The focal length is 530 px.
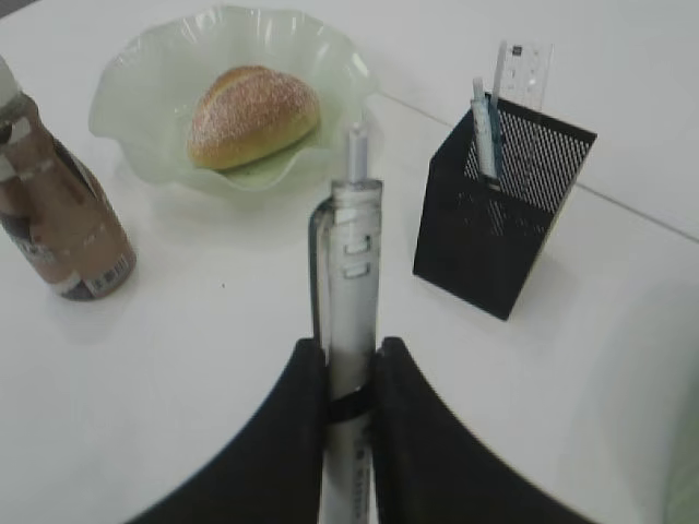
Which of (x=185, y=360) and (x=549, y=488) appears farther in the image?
(x=185, y=360)

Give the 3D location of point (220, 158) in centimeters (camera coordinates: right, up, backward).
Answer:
(-9.9, 6.2, -40.4)

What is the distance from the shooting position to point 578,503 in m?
0.29

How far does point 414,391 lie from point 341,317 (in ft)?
0.07

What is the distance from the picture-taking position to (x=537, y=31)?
552 millimetres

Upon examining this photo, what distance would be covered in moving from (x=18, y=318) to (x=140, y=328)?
84 millimetres

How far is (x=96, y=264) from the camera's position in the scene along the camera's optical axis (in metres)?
0.34

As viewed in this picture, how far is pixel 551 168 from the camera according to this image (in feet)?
1.07

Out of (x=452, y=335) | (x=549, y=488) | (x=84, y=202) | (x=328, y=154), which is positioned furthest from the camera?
(x=328, y=154)

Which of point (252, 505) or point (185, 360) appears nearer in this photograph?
point (252, 505)

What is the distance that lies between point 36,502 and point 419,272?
0.26m

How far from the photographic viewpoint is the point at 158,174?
0.39 meters

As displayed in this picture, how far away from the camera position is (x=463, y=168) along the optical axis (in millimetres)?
336

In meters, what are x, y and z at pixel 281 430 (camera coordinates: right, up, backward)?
(-0.011, -0.028, -0.081)

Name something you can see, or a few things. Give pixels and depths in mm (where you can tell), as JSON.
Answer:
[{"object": "clear ruler", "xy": [523, 66]}, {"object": "black mesh pen holder", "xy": [502, 214]}, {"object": "silver-grey pen", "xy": [350, 251], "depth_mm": 103}]

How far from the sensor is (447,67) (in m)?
0.52

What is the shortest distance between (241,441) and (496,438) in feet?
0.87

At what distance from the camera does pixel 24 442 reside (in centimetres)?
31.1
